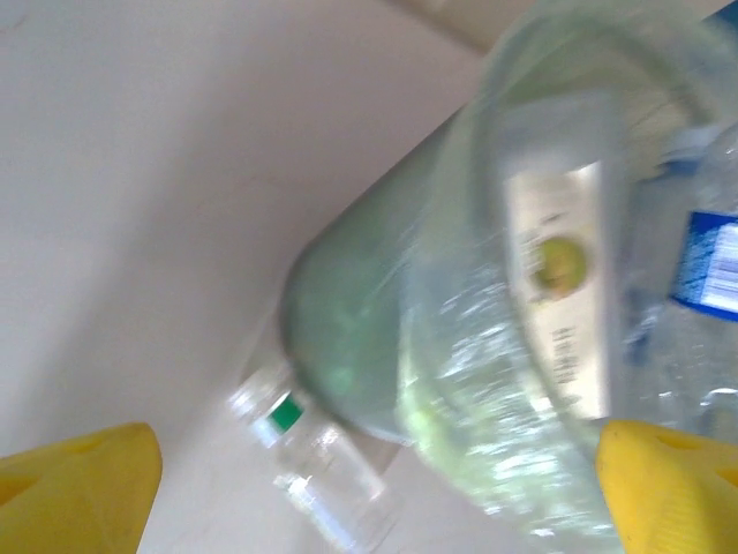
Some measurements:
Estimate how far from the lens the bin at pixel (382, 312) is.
11.0 inches.

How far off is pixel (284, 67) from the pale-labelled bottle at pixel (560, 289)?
15.5 inches.

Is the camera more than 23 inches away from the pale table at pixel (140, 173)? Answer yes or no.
No.

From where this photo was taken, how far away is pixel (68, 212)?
13.5 inches.

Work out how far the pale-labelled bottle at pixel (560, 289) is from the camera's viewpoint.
7.7 inches.

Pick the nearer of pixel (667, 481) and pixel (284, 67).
Pixel (667, 481).

